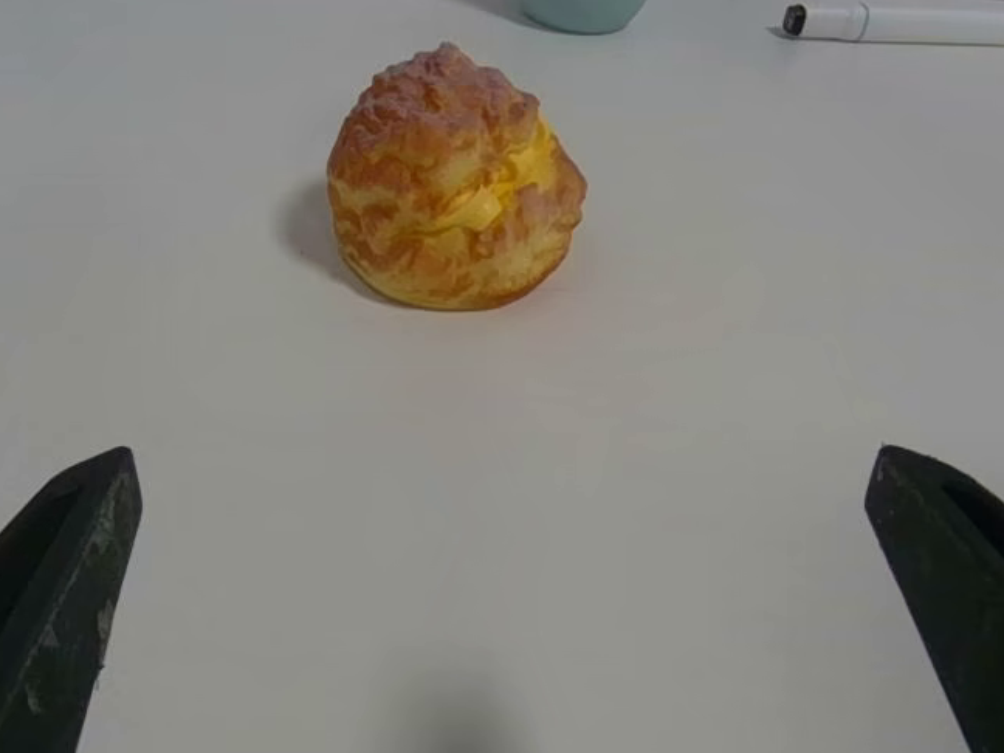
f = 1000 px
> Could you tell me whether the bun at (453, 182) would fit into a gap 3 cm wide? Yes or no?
no
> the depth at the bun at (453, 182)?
Around 27.6 cm.
